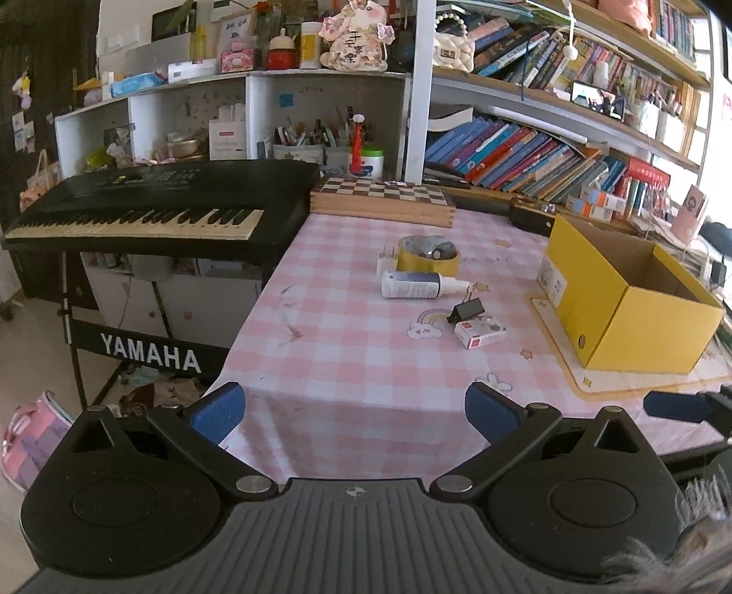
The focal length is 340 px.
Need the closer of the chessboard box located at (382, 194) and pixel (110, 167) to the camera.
the chessboard box located at (382, 194)
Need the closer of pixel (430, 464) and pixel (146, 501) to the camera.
pixel (146, 501)
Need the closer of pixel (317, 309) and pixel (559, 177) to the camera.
pixel (317, 309)
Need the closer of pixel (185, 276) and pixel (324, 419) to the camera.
pixel (324, 419)
